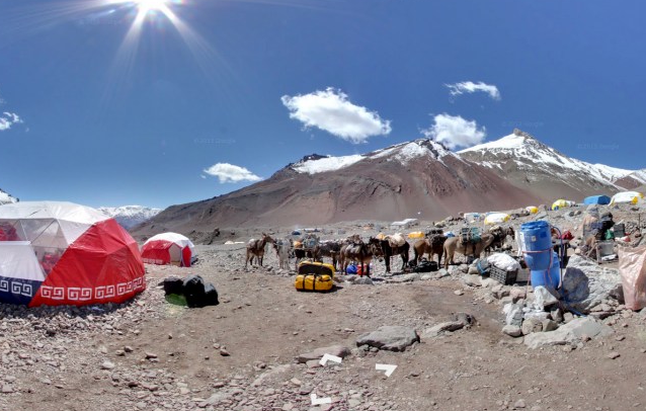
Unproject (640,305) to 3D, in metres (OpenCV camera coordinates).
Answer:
(5.95, 1.87, 7.75)

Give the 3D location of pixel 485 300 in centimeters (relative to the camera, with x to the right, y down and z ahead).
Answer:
(419, 244, 1063)

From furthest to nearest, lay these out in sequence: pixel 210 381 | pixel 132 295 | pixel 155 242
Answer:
pixel 155 242
pixel 132 295
pixel 210 381

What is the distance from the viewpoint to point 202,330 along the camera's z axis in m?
9.37

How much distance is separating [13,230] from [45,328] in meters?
2.91

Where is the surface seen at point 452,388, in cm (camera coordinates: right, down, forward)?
(198, 280, 634)

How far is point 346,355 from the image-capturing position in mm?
7772

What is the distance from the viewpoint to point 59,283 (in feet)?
29.9

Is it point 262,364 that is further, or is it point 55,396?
point 262,364

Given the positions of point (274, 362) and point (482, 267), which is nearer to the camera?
point (274, 362)

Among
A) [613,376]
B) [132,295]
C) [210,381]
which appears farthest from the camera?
[132,295]

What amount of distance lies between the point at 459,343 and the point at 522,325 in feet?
4.24

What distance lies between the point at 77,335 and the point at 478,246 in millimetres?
13981

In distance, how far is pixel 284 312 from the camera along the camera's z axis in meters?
10.7

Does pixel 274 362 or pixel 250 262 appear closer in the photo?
pixel 274 362

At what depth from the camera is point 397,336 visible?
8191 millimetres

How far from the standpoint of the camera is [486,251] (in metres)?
17.9

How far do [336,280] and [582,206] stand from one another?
29.1 meters

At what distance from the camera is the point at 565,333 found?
7.20 meters

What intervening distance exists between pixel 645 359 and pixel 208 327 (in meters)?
8.24

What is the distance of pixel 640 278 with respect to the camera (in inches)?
309

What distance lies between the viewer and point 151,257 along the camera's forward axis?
22.2m

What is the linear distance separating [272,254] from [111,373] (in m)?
23.6
